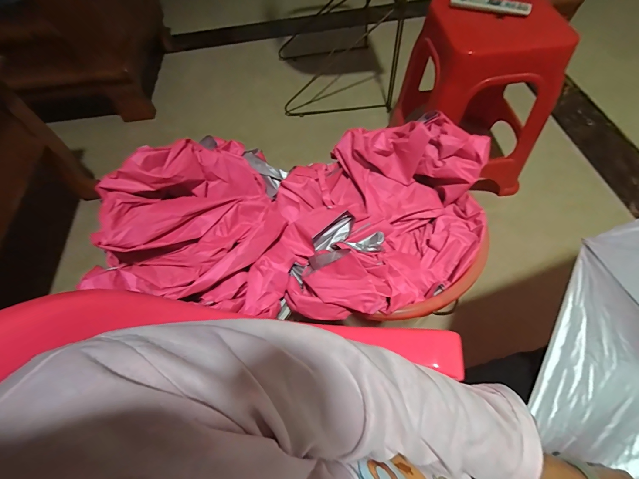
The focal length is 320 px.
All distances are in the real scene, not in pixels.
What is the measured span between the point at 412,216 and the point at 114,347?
1.915 ft

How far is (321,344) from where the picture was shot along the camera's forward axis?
282 mm

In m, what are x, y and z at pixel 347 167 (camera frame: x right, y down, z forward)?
(0.057, -0.146, 0.647)

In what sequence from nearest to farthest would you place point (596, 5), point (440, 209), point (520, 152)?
point (440, 209), point (520, 152), point (596, 5)

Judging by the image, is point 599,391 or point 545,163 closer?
point 599,391

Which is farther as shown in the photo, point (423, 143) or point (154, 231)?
point (423, 143)

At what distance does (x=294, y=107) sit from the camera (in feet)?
4.124

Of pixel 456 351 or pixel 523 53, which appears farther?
pixel 523 53

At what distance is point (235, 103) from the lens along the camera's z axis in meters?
1.496

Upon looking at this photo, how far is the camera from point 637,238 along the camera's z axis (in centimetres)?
42.0

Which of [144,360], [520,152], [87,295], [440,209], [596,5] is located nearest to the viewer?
[144,360]

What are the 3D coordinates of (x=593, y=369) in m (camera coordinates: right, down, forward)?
(0.342, 0.162, 0.396)

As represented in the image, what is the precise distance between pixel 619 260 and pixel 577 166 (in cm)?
82.5

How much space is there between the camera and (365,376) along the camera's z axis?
278 millimetres

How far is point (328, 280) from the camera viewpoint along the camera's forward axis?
0.497m

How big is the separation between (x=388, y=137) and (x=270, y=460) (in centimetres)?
59.0

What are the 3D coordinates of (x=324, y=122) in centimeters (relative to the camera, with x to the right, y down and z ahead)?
(2.2, -47.6, 128.5)

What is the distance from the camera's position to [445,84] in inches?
31.12

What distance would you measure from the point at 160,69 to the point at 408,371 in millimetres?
1516

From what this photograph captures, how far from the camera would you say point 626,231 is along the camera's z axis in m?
0.414

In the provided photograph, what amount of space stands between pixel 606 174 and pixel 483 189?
1.312 ft

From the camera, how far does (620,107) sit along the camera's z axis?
46.18 inches

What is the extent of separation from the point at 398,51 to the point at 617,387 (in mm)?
1076
